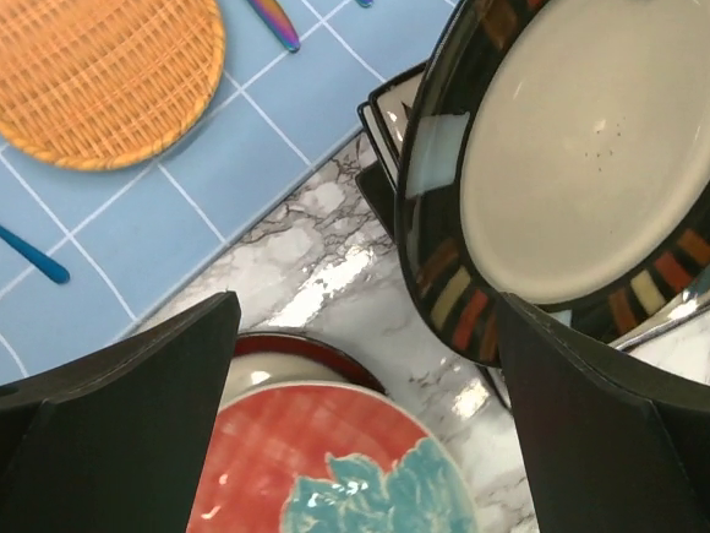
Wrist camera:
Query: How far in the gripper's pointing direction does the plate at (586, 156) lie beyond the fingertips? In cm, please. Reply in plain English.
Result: Measured along the approach axis, the fingertips are short of the plate at (586, 156) by 8.9 cm.
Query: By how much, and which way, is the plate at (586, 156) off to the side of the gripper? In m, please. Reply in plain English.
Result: To line the gripper up with the plate at (586, 156), it needs to move 0.098 m right.
